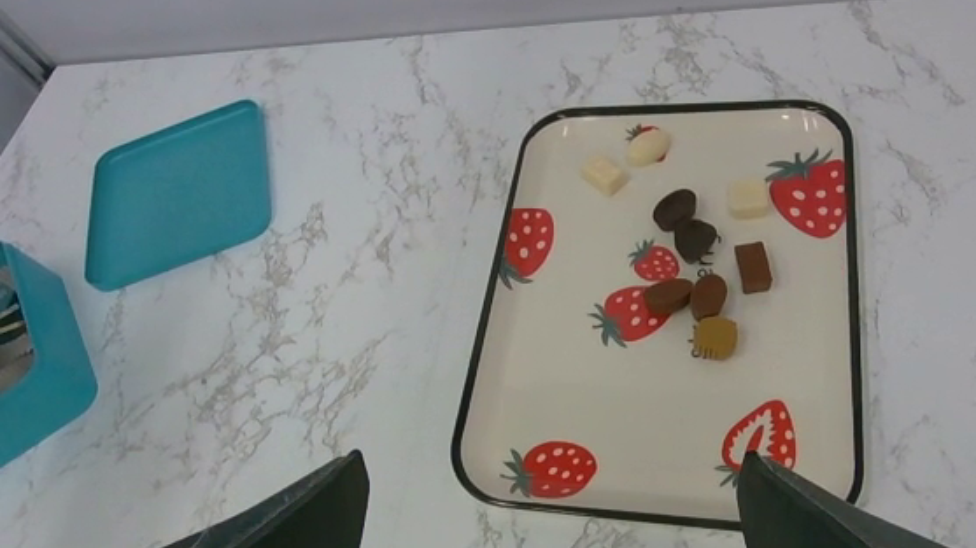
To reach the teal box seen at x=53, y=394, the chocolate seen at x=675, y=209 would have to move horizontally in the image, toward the left.
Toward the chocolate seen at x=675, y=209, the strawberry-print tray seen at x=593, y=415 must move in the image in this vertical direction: up.
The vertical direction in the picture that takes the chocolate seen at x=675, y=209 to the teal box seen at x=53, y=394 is down.
